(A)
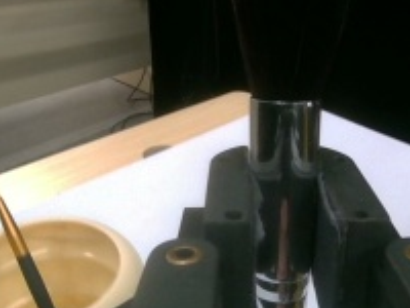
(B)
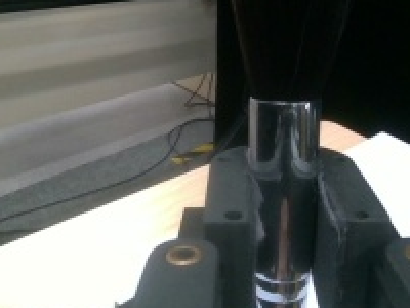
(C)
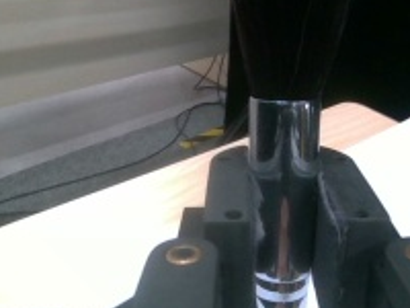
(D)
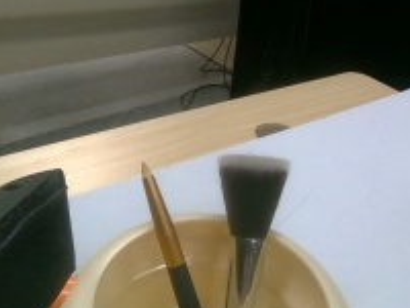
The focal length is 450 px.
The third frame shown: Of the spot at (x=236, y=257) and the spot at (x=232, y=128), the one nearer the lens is the spot at (x=236, y=257).
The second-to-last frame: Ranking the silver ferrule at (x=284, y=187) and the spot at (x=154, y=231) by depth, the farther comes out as the spot at (x=154, y=231).
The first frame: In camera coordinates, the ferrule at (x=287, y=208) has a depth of 86 mm.
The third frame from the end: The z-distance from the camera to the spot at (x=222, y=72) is 1433 mm.
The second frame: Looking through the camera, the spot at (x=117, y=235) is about 457 mm away.
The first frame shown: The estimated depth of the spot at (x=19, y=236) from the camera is 253 mm.
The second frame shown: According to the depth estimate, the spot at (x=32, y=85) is 1440 mm from the camera.
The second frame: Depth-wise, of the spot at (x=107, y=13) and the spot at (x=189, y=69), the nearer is the spot at (x=107, y=13).
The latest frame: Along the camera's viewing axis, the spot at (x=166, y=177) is 359 mm out.
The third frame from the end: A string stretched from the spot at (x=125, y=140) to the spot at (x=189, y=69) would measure 408 mm.
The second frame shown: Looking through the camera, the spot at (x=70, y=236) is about 451 mm away.
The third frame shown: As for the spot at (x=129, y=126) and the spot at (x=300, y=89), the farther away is the spot at (x=129, y=126).
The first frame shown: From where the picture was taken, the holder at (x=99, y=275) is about 268 mm away.
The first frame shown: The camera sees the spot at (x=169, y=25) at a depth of 1436 mm.
